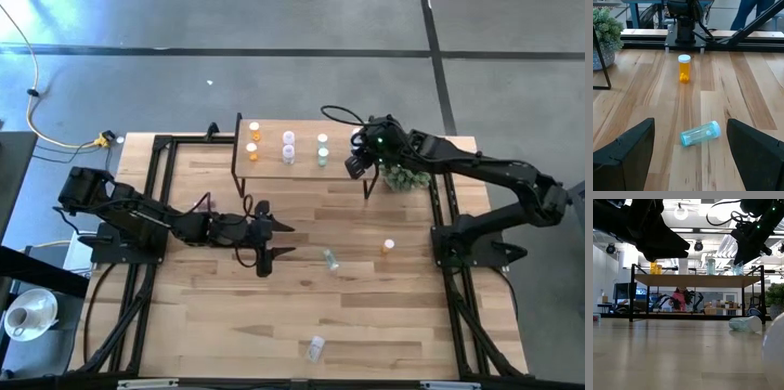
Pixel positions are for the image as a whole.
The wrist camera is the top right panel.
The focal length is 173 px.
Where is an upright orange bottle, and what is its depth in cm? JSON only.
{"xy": [684, 68], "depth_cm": 38.6}
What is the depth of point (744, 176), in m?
0.085
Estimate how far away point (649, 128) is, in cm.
8.8
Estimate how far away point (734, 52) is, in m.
0.527
